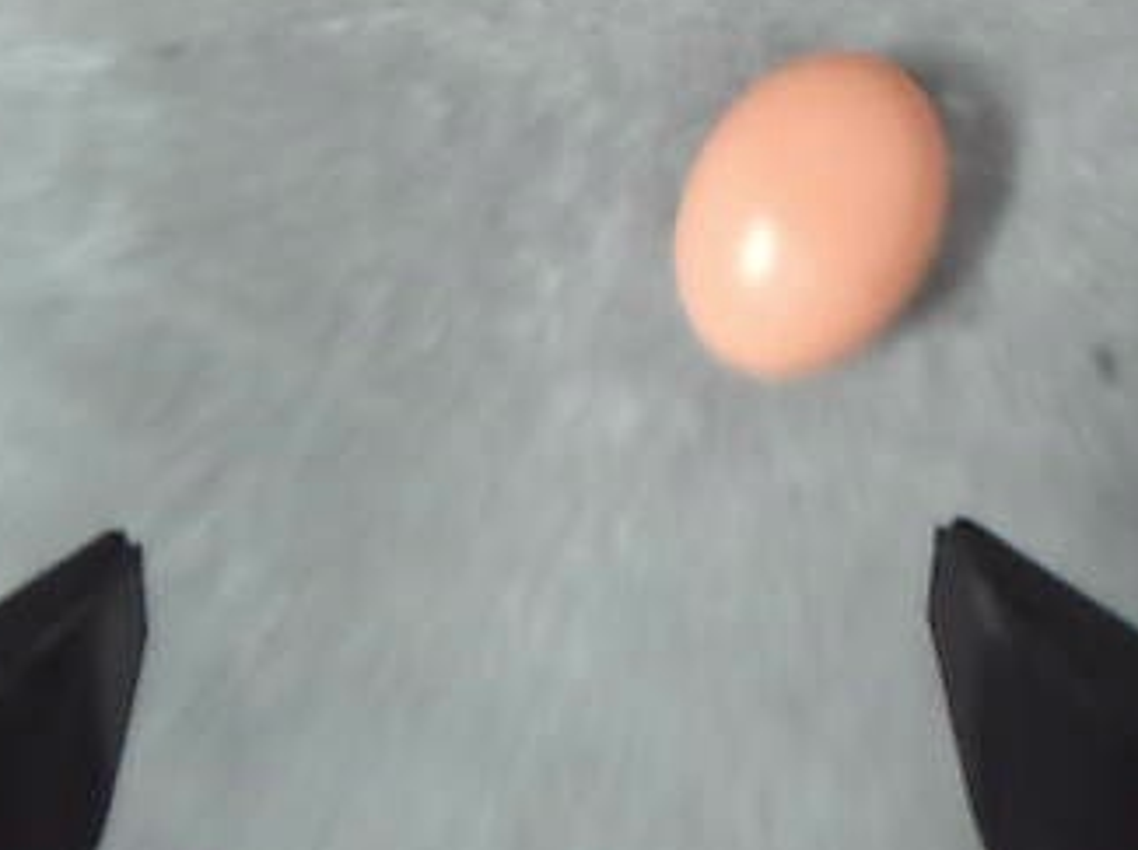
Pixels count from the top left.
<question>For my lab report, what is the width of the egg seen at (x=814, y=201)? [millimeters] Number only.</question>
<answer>45</answer>
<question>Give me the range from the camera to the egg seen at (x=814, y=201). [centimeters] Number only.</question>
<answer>26.4</answer>
